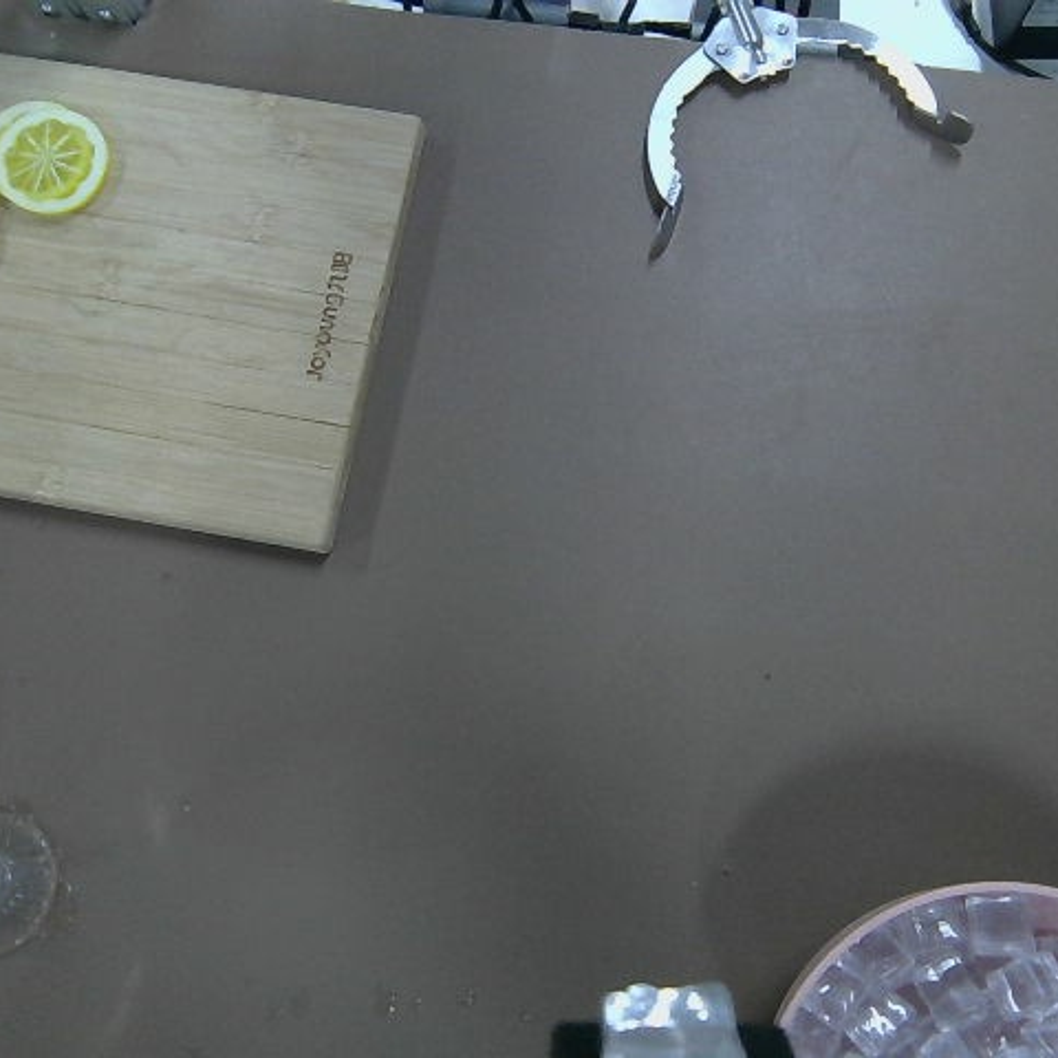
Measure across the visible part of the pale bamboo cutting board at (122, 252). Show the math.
Actual size ≈ 23.9 cm
Edges: (82, 507), (150, 78)
Size in pixels = √((150 - 82)² + (507 - 78)²) = 434 px
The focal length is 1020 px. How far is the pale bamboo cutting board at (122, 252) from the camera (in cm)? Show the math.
Depth = focal length × actual size / size in pixels = 1020 × 23.9 / 434 = 56.2 cm
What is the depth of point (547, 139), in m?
0.558
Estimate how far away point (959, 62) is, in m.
0.639
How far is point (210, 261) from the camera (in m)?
0.536
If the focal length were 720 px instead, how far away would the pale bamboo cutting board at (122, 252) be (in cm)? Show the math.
Depth = focal length × actual size / size in pixels = 720 × 23.9 / 434 = 39.6 cm
